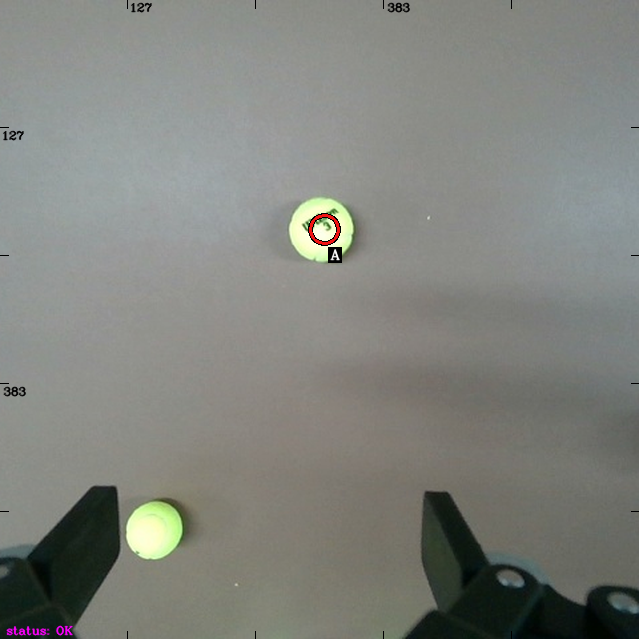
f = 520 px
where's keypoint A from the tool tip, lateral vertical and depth 1 in right, 5 in up and 15 in forward
